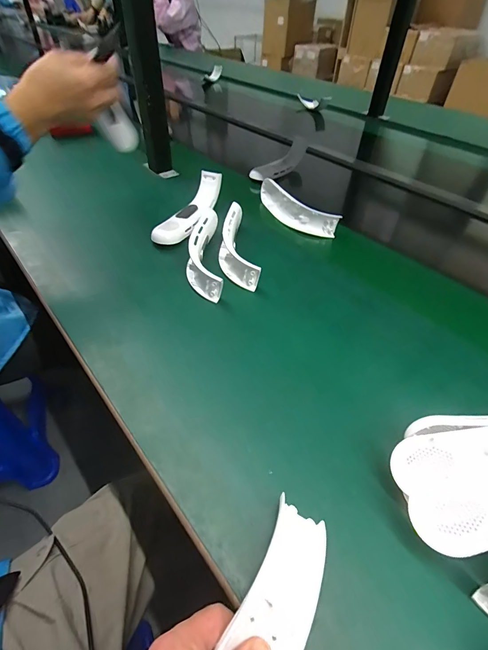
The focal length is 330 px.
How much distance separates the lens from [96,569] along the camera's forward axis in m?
0.467

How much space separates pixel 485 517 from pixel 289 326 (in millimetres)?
273

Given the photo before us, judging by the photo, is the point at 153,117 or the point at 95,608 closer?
the point at 95,608

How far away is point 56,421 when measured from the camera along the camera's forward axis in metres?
1.092

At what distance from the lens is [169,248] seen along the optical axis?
0.562 metres

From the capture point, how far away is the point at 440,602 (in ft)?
0.814

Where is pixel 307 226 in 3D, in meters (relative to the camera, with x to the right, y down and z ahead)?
(0.122, -0.189, 0.635)

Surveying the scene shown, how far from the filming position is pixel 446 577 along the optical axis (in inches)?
10.18

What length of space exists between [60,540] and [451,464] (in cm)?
51.6

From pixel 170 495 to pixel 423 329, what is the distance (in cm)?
35.7

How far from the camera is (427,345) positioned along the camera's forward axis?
0.413 m

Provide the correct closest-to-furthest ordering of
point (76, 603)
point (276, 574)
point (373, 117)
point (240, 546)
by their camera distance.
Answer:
point (276, 574) < point (240, 546) < point (76, 603) < point (373, 117)

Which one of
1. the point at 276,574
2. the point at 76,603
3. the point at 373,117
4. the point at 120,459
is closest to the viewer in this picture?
the point at 276,574

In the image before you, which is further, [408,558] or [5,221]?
[5,221]

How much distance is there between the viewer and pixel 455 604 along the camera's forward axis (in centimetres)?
24.7

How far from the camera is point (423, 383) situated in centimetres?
38.1

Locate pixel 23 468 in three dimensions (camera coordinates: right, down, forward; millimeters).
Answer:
(-650, 422, 978)

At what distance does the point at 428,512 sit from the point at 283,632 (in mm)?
139

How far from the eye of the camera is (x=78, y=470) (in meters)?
1.078

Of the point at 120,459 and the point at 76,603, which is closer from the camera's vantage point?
the point at 76,603

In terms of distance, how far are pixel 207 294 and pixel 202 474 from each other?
0.247 metres

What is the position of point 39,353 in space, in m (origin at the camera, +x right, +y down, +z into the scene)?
(-0.473, 0.065, 0.770)

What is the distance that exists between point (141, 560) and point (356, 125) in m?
1.462
